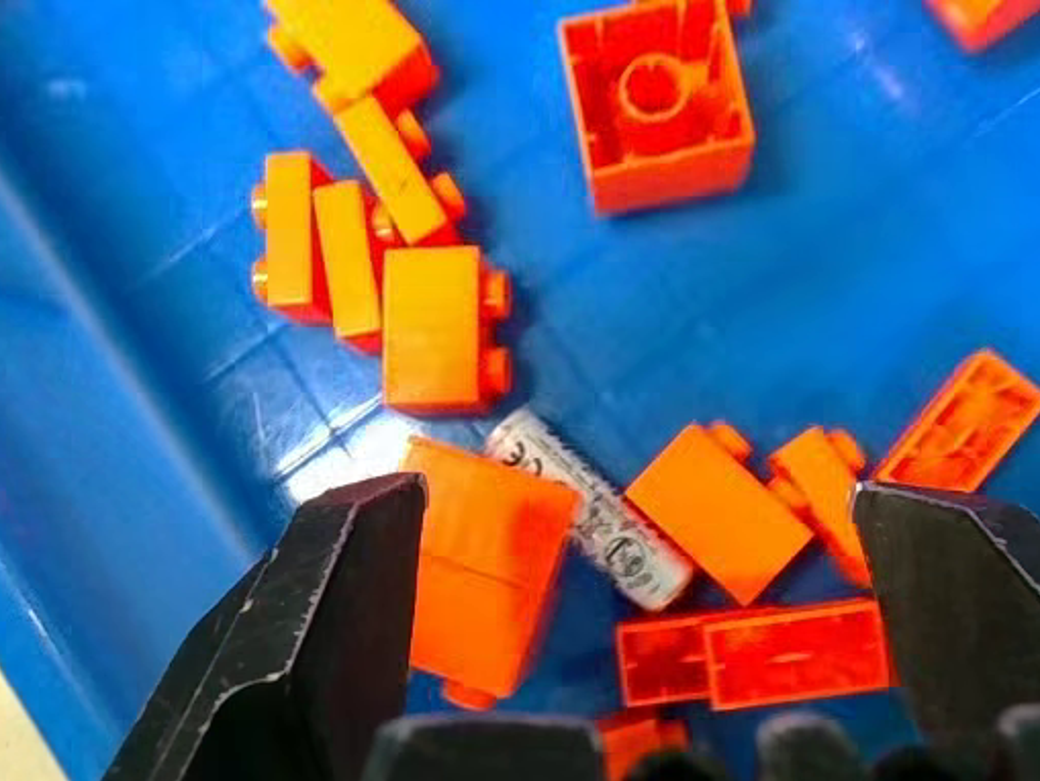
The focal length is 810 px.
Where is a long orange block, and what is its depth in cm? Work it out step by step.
Pixel: (446, 301)
Edges: (446, 248), (446, 414)
Size in pixels = 414 - 248 = 166 px
Actual size ≈ 3.0 cm
Depth = focal length × actual size / size in pixels = 810 × 3.0 / 166 = 14.6 cm
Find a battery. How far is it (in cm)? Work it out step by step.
Pixel: (650, 573)
Edges: (499, 424), (676, 596)
Size in pixels = √((676 - 499)² + (596 - 424)²) = 247 px
Actual size ≈ 4.4 cm
Depth = focal length × actual size / size in pixels = 810 × 4.4 / 247 = 14.4 cm
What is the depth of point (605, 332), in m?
0.16
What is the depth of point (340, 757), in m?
0.07
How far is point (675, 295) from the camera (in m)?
0.16
